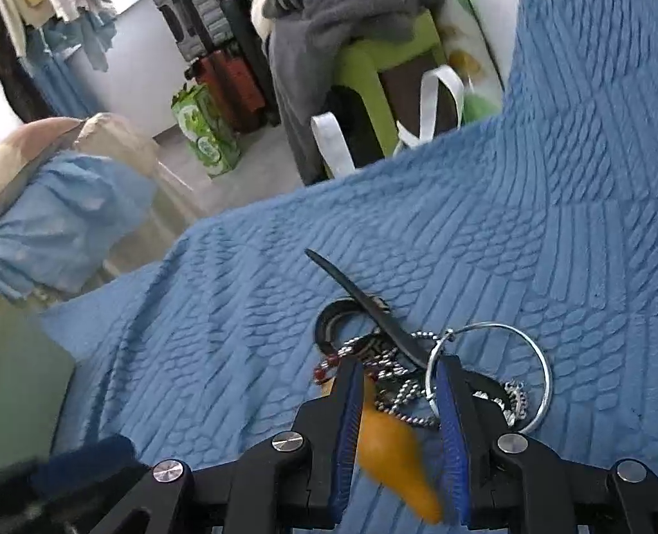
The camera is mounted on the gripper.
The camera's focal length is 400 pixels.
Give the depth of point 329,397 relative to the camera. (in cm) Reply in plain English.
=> 9.8 centimeters or so.
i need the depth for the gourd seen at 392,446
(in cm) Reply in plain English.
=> 15.8 centimeters or so.
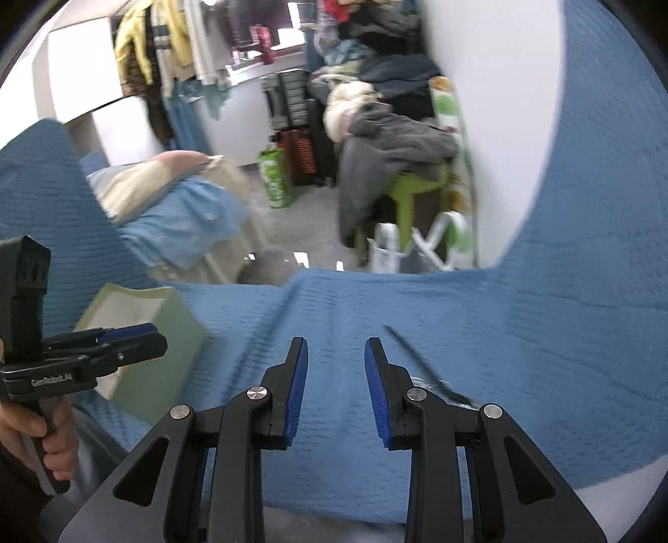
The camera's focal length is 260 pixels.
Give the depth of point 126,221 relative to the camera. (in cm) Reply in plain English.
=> 45.2 centimeters or so.
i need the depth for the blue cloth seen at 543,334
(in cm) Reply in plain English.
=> 22.3 centimeters or so.
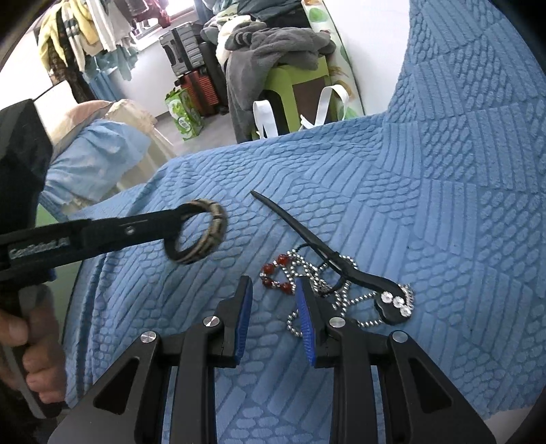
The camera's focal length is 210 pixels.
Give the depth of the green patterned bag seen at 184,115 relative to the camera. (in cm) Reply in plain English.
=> 116.0 centimeters or so.
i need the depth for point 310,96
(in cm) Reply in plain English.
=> 55.3 centimeters or so.
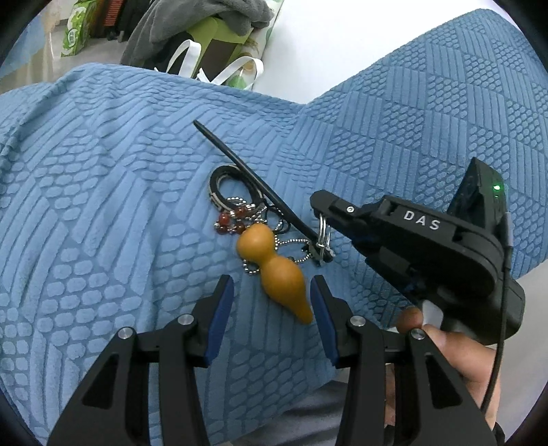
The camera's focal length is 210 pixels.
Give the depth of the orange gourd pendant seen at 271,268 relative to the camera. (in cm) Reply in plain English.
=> 13.8 centimeters or so.
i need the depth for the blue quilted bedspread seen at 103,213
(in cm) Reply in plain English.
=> 9.9 centimeters or so.
